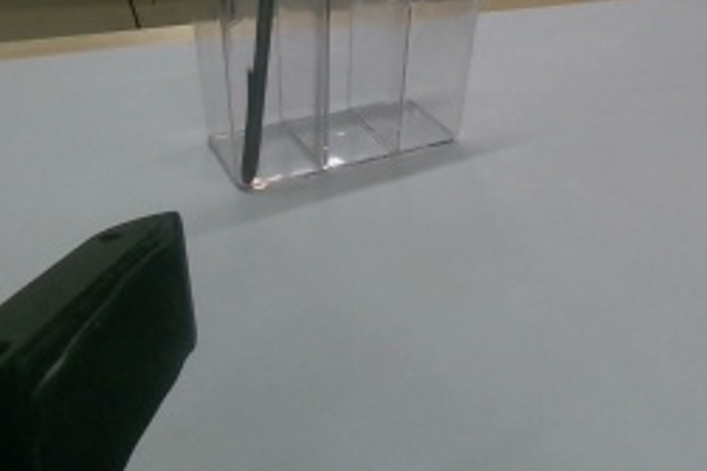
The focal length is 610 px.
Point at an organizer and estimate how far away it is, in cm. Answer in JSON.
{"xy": [376, 9], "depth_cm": 26.9}
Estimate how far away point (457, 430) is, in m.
0.190
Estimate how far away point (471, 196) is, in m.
0.299
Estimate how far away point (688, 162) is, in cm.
34.7
